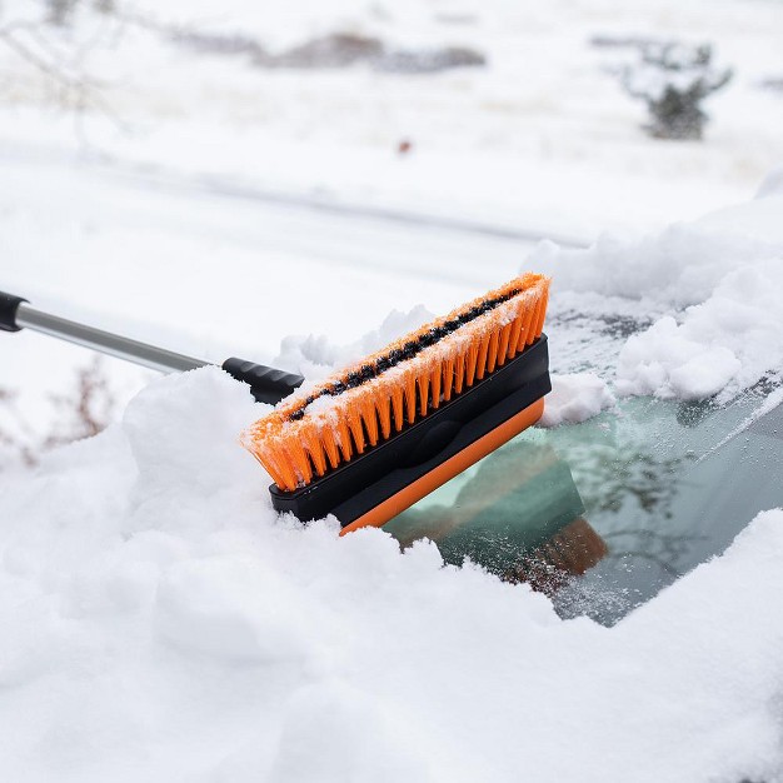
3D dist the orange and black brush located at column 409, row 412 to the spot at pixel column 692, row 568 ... 25 centimeters
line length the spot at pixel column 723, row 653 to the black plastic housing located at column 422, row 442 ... 30 centimeters
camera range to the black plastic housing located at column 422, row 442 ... 107 centimeters
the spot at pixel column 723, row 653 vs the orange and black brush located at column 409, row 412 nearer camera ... the spot at pixel column 723, row 653
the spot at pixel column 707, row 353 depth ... 121 centimeters
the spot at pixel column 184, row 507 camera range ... 106 centimeters
